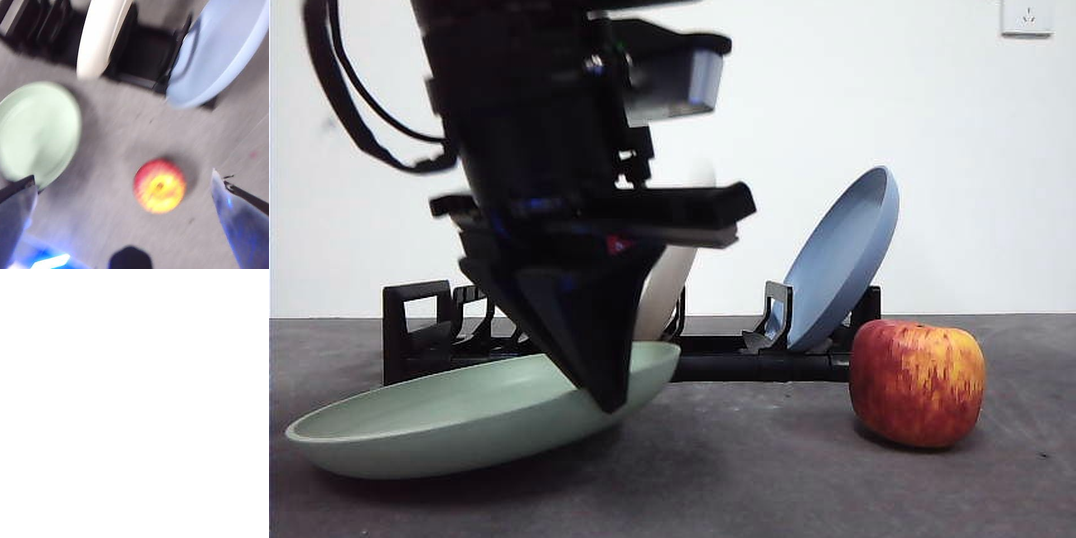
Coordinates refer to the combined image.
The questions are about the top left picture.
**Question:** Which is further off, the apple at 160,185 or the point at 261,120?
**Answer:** the point at 261,120

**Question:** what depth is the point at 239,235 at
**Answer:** 8.9 centimetres

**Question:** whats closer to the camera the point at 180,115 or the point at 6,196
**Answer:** the point at 6,196

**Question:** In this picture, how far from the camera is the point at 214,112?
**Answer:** 40.2 centimetres

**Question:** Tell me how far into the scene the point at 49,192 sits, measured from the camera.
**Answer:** 41.8 centimetres

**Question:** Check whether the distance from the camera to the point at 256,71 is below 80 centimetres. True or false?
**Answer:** true

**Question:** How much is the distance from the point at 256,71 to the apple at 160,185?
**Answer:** 24.2 centimetres

